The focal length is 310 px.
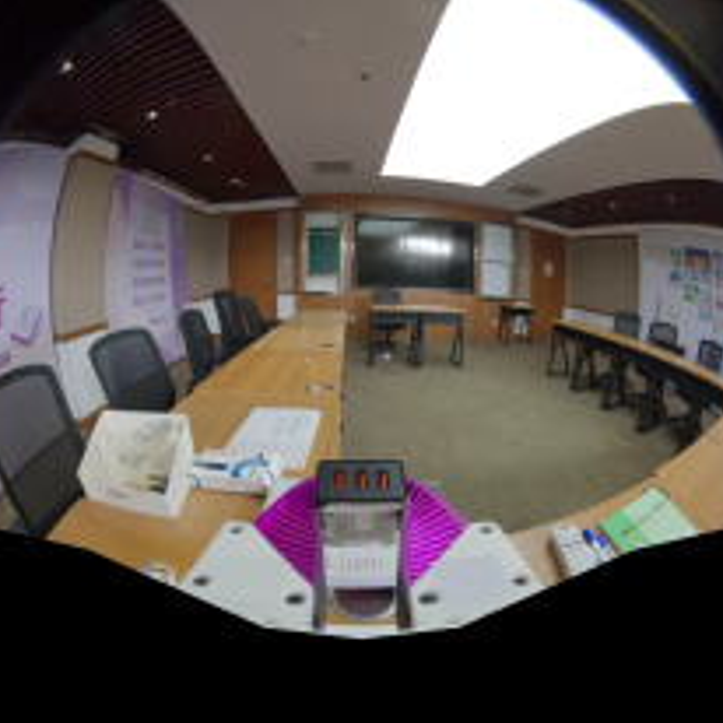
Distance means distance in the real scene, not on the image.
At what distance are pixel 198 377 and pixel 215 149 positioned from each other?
104.98 inches

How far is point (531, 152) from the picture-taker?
2229 mm

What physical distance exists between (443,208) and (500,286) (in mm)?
1870

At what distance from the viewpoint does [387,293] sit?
4656mm

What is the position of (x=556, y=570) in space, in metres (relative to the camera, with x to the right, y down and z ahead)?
(0.266, 0.286, 0.273)

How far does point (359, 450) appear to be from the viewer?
199.1cm

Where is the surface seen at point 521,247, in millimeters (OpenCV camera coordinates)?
(3288, -2347, 5399)

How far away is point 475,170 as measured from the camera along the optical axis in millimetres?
3159

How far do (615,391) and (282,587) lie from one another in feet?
13.398

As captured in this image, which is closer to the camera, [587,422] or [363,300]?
[587,422]

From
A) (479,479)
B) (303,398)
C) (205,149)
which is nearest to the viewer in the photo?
(303,398)

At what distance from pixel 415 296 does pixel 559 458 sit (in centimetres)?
417.3

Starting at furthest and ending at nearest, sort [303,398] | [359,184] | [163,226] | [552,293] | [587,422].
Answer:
1. [552,293]
2. [359,184]
3. [163,226]
4. [587,422]
5. [303,398]

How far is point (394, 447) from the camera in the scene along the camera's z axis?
6.682ft

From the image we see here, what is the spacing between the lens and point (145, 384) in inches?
45.30

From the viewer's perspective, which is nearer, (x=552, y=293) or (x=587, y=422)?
(x=587, y=422)

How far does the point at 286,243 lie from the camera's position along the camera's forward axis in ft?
17.169

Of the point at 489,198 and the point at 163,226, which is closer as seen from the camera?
the point at 163,226

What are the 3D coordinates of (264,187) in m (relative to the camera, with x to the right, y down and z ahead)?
(-1.552, -2.788, 4.190)

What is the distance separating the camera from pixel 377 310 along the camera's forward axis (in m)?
3.780

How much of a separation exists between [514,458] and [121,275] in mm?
4080

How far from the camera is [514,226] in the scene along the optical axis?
516.7 cm

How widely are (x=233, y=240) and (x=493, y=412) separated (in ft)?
17.182
